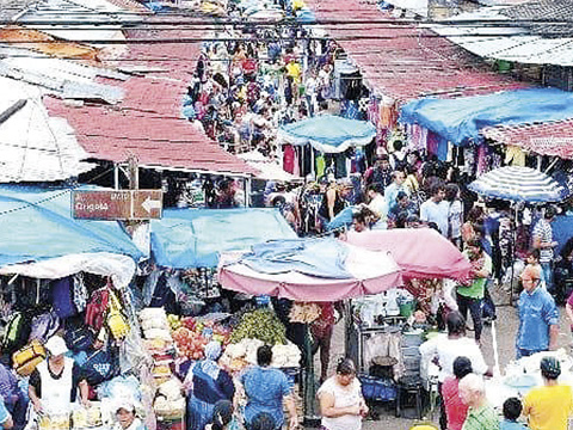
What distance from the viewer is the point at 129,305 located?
10.9 m

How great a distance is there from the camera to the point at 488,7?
27842 millimetres

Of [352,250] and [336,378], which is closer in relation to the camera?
[336,378]

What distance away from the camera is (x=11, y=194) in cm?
1155

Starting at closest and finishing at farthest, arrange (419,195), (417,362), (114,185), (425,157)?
(417,362) < (114,185) < (419,195) < (425,157)

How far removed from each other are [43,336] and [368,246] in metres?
3.41

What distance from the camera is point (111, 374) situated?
33.5 feet

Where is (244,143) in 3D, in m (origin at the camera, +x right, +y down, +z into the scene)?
(-0.86, -1.47, 21.89)

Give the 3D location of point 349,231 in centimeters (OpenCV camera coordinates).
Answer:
(82, 21, 1371)

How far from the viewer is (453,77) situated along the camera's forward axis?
2231 cm

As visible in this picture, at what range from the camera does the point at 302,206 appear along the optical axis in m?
17.2

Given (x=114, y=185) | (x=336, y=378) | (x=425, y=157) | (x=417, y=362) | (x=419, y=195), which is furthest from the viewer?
(x=425, y=157)

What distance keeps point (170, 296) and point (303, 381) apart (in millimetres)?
2304

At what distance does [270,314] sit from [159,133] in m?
4.59

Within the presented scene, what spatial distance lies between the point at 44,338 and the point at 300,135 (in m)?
8.83

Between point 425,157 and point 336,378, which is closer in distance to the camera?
point 336,378

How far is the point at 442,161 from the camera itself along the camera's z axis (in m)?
19.8

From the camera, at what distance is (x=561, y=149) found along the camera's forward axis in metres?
14.8

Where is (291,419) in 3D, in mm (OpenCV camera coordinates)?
(56, 1873, 9765)

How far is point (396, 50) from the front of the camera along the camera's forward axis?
26188 mm

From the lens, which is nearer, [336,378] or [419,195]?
[336,378]

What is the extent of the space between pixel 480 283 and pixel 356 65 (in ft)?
49.3

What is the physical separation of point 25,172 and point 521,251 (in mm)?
6849
